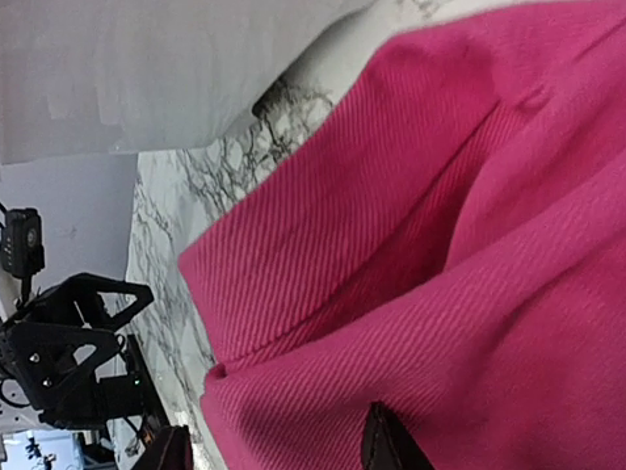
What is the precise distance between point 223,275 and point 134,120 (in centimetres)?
15.8

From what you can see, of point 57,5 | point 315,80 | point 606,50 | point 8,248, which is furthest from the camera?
point 8,248

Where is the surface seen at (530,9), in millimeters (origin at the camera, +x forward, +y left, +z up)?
(111, -66, 64)

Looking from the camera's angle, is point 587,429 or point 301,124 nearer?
point 587,429

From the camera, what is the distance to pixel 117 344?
11.29 inches

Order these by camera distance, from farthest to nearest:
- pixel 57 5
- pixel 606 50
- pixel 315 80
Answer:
1. pixel 315 80
2. pixel 57 5
3. pixel 606 50

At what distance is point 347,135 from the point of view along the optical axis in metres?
0.121

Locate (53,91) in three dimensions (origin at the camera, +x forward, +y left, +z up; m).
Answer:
(0.171, 0.115, 0.064)

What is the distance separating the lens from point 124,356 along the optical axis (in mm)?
646

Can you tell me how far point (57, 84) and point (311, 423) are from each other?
17.0cm

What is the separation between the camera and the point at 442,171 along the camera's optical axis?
127mm

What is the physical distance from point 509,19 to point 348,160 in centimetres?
6.6

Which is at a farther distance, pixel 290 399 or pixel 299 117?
pixel 299 117

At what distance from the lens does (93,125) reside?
218 millimetres

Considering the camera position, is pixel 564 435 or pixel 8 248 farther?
pixel 8 248

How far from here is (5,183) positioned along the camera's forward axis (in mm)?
521

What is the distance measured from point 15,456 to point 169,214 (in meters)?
3.970

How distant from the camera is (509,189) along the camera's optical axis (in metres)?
0.116

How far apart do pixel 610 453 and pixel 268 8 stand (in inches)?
7.86

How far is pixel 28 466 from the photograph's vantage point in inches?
116.73

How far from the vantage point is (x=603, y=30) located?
9.5 cm

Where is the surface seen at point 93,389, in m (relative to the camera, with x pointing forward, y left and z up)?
(0.534, 0.289, -0.212)

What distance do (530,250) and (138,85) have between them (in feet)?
0.606
